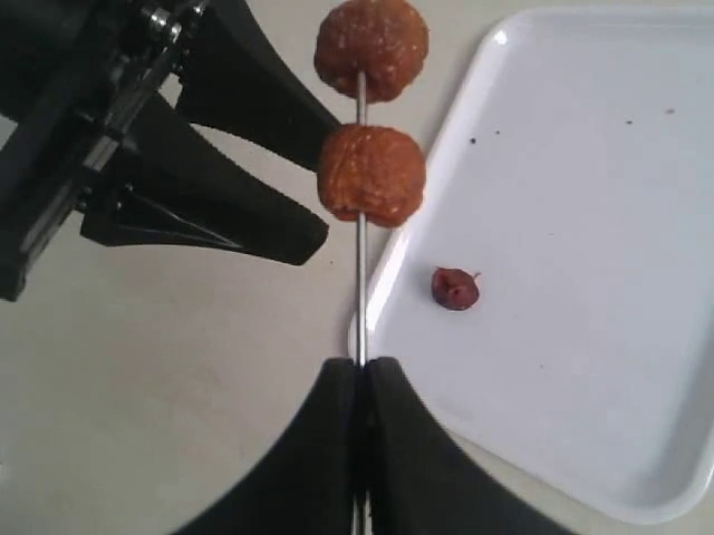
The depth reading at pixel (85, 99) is 5.5 inches.
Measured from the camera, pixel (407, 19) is 4.7 inches away.
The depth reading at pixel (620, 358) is 10.5 inches.
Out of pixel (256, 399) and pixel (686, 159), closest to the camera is pixel (686, 159).
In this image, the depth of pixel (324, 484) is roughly 2.8 inches.
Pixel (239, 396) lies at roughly 15.0 inches from the camera.
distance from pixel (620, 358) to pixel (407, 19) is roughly 8.4 inches
